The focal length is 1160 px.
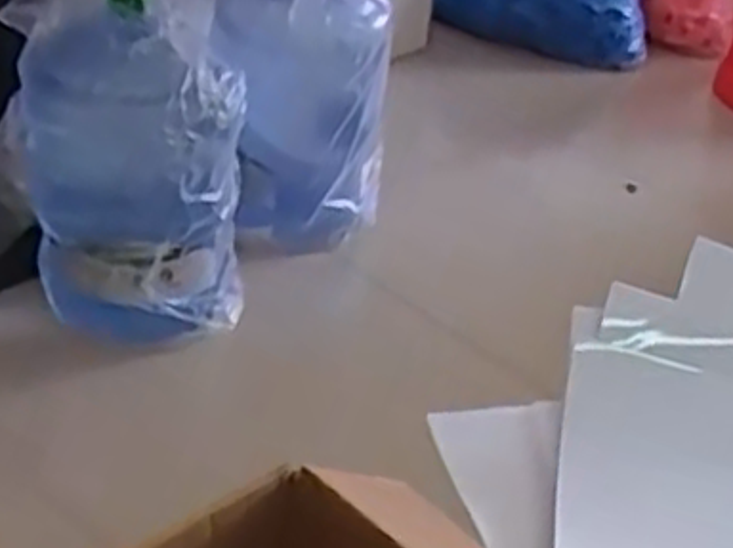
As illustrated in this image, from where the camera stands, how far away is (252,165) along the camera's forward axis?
176.8cm

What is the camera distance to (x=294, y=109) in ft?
5.524

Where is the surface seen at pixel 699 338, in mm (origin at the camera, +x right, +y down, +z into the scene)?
(107, 21, 369)

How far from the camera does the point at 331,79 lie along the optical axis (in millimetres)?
1662

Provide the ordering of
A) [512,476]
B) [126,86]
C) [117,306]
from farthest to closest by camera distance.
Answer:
[117,306] → [126,86] → [512,476]

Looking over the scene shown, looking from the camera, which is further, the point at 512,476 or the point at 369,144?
the point at 369,144

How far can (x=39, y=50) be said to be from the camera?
142.0 centimetres

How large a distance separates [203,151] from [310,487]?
1.762 ft

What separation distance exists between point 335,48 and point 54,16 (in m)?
0.397

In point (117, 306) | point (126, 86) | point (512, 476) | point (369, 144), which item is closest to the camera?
point (512, 476)

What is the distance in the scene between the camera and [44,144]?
143.0 centimetres

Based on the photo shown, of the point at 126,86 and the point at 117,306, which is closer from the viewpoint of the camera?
the point at 126,86

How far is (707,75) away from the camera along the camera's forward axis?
2475mm

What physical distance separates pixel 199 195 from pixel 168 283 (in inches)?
4.64

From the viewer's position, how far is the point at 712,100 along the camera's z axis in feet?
7.891

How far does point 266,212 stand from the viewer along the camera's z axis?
174.9cm

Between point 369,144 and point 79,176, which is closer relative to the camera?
point 79,176

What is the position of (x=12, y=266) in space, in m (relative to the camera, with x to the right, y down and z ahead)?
(-0.490, -0.009, 1.636)

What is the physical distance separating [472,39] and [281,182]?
89.3cm

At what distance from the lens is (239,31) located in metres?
1.666

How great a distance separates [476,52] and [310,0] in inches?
32.82

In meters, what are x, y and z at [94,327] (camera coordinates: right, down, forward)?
(-0.364, 0.073, 1.572)

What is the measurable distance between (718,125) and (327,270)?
915mm
